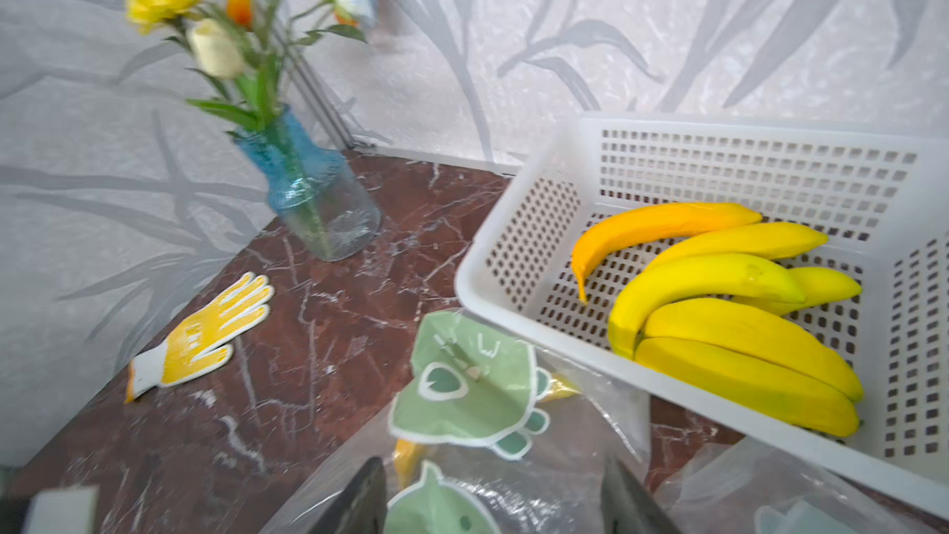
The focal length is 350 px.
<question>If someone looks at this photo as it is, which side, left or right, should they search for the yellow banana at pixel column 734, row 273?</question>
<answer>right</answer>
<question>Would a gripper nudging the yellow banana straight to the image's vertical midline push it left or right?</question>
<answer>left</answer>
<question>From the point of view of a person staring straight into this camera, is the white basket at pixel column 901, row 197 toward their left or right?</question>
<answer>left</answer>
